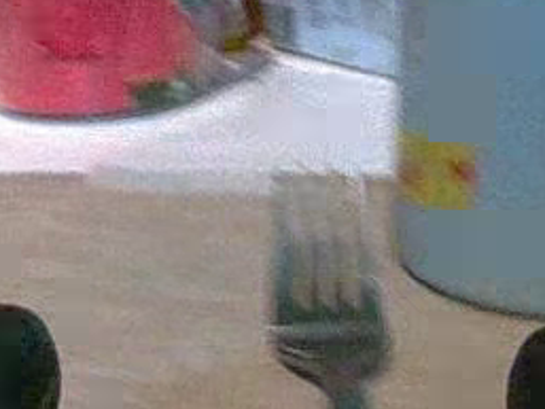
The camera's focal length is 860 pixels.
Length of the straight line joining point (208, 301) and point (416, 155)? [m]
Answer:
0.058m
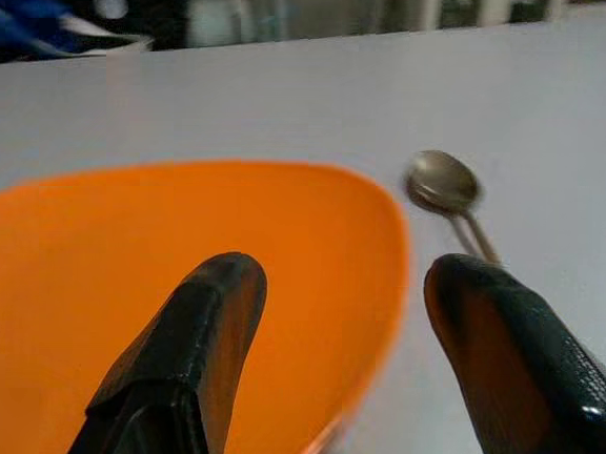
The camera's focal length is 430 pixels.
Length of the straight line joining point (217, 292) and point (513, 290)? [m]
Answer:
0.052m
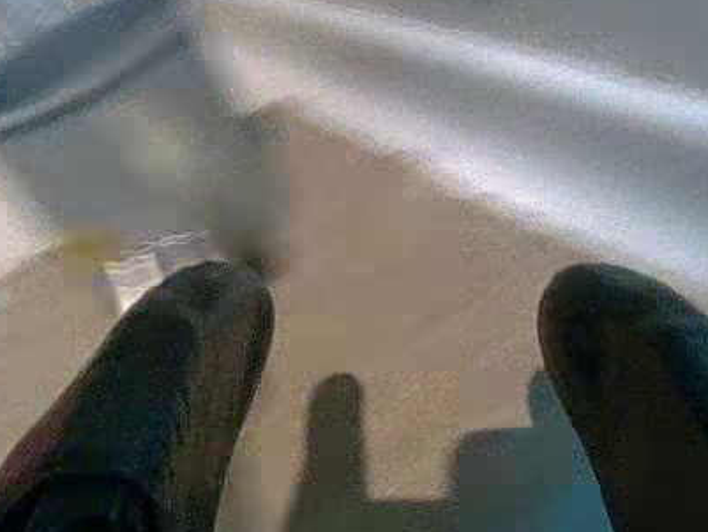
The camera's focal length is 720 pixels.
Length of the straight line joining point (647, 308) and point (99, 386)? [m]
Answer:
0.059m
